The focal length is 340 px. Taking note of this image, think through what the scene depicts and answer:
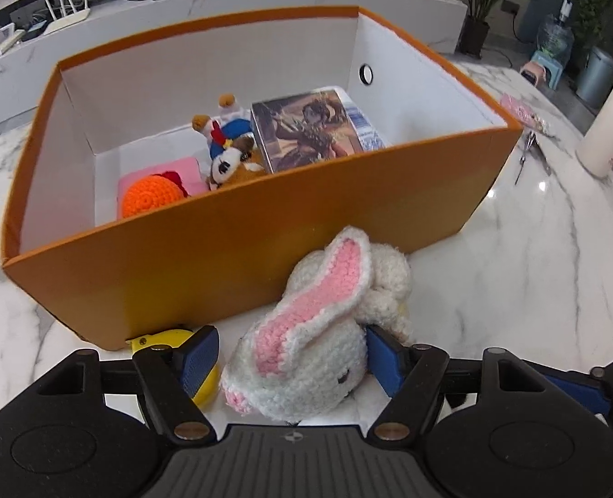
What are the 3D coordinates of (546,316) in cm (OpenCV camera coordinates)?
(19.2, 5.3, 21.9)

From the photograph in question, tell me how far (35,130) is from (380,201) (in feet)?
0.66

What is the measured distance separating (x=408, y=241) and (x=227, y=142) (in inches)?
5.58

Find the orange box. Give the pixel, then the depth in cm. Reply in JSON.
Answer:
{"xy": [246, 261], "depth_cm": 15.6}

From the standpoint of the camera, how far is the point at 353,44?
29.2 centimetres

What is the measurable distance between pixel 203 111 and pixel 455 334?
11.14 inches

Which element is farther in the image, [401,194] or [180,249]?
[401,194]

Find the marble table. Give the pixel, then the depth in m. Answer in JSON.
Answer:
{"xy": [542, 275], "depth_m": 0.241}

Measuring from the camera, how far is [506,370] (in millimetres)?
81

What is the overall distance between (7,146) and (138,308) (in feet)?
1.18

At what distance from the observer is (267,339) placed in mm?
117

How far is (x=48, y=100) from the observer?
16.5 cm

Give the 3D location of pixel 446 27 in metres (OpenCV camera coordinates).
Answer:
(0.655, -1.017, 1.232)

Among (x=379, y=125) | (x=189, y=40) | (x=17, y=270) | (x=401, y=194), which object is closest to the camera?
(x=17, y=270)

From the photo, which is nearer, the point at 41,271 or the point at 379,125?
the point at 41,271

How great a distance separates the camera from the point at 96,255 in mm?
111

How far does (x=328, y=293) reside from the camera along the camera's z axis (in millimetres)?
127

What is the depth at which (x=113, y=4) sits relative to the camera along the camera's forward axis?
0.88 m

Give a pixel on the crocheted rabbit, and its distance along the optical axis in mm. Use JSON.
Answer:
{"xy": [319, 348], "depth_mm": 119}

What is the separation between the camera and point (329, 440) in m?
0.06
